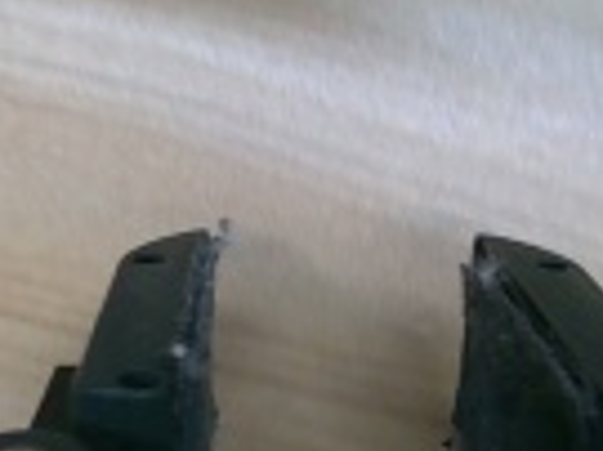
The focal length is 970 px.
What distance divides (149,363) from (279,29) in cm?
5.9

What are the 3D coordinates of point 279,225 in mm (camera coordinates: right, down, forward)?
(-3, 0, 116)

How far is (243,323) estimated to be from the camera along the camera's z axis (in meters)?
0.113

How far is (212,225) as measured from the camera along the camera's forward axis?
115mm

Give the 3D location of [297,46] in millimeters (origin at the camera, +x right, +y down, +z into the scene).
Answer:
(-1, -22, 121)

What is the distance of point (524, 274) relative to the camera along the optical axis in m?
0.090

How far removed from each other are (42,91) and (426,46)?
0.047 m

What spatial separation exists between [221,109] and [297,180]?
1.3cm

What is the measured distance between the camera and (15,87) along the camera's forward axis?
11.6 cm

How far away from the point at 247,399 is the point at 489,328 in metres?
0.034

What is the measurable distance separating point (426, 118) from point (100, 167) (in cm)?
4.0

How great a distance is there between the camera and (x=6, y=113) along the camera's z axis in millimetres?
116

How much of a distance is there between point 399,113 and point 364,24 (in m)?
0.012

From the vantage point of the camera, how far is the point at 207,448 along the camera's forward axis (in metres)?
0.083

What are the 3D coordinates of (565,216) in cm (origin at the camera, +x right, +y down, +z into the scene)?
(3.2, -0.1, 12.0)

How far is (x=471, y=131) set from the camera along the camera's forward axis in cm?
12.1

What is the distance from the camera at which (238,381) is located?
0.367ft

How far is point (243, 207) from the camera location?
116 mm
